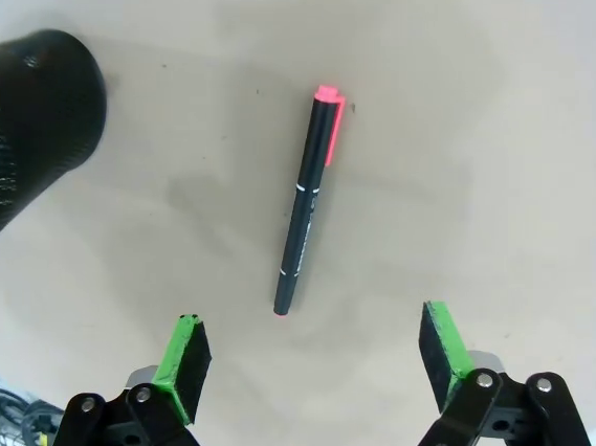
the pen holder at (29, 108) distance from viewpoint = 11.3 cm
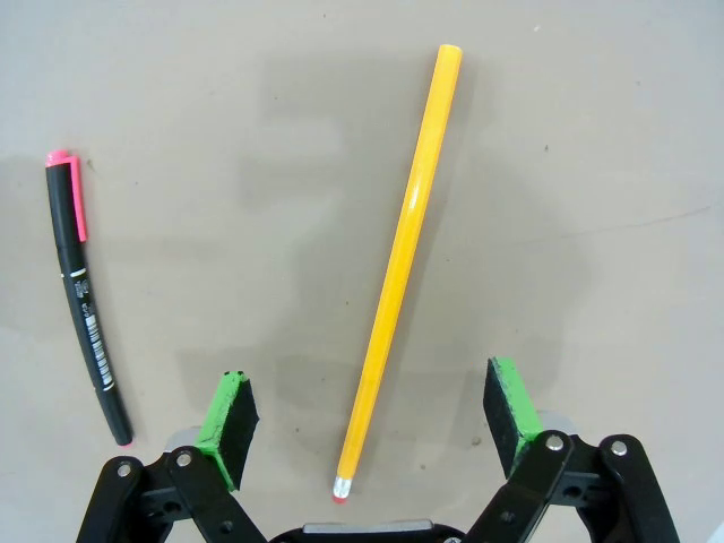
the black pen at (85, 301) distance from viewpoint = 13.6 cm
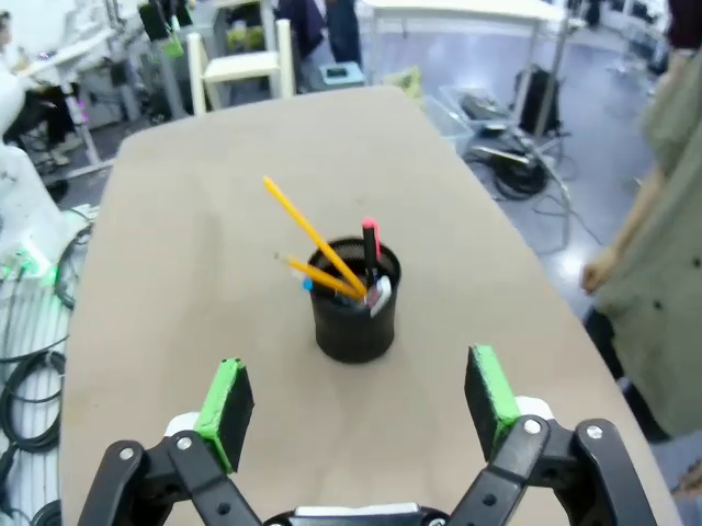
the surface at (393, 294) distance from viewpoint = 32.7 cm
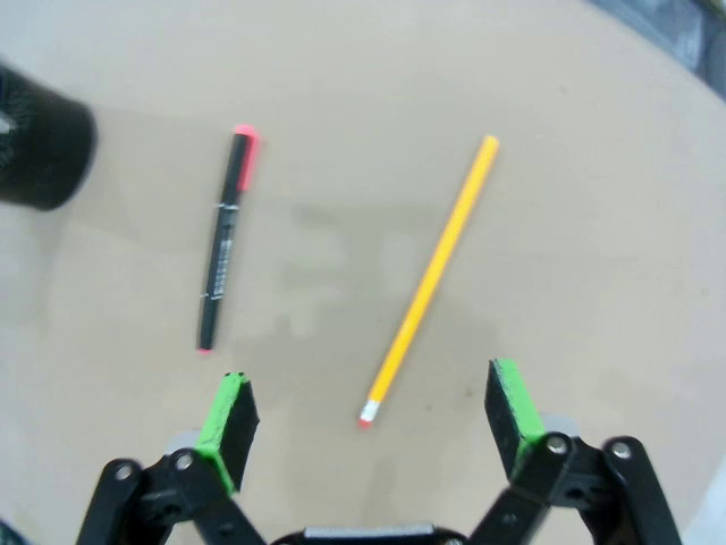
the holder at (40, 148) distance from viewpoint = 16.8 cm
